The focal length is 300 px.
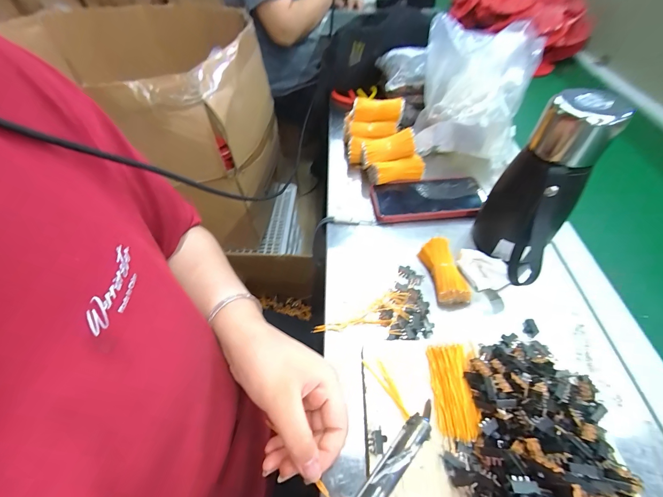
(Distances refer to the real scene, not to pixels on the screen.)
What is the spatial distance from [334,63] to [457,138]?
0.380m

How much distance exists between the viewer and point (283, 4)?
2.909 ft

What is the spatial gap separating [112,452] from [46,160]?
17.8cm

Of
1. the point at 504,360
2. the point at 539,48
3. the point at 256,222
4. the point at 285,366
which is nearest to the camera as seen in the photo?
the point at 285,366

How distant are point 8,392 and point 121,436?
0.062m

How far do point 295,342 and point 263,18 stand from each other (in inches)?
40.01

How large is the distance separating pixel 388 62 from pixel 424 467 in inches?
24.86

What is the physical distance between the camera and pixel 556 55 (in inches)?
30.57

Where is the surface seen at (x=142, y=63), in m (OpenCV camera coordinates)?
(-0.633, -0.619, 1.001)

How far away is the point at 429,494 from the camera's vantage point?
0.228 m

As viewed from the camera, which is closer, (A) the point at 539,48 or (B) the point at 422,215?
(B) the point at 422,215

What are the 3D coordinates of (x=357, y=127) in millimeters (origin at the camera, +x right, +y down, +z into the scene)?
(44, -204, 503)

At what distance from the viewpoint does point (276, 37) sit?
92.3cm

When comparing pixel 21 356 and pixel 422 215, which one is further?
pixel 422 215

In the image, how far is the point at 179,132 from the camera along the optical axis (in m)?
0.621

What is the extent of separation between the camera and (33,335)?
5.96 inches

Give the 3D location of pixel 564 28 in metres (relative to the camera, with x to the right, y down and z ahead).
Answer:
(0.589, -0.558, 0.757)

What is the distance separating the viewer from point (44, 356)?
153 millimetres

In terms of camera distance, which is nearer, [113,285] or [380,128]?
[113,285]

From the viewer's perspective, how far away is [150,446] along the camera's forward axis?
0.191 metres

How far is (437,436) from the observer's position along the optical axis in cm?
25.3

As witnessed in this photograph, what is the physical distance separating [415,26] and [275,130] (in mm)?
571

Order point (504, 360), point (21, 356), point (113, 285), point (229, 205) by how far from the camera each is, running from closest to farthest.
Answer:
1. point (21, 356)
2. point (113, 285)
3. point (504, 360)
4. point (229, 205)
